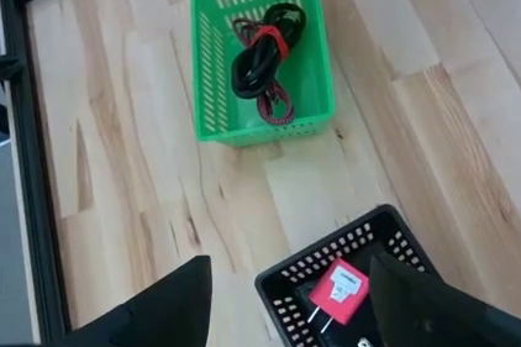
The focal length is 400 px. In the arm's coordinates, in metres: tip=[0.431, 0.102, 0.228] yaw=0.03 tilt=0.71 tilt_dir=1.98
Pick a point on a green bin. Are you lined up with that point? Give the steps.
Green bin: at (212, 64)
Going straight down, the gripper lands at: (356, 307)
Offset right in the image ≈ -0.114 m
Offset up in the image ≈ 0.221 m
Image right, in the arm's axes = (cos(yaw), sin(yaw)) = (cos(0.03), sin(0.03)) = (1.000, 0.030)
Image up, in the arm's axes = (-sin(yaw), cos(yaw)) = (-0.030, 1.000)
Move = offset right × image right + offset up × image up = -0.114 × (1.000, 0.030) + 0.221 × (-0.030, 1.000) = (-0.121, 0.218) m
Goal = tip + move = (0.431, 0.102) + (-0.121, 0.218) = (0.310, 0.320) m
Length of the move = √((-0.121)² + 0.218²) = 0.249 m
Lined up (within 0.02 m)? 0.249 ≥ 0.02, so no
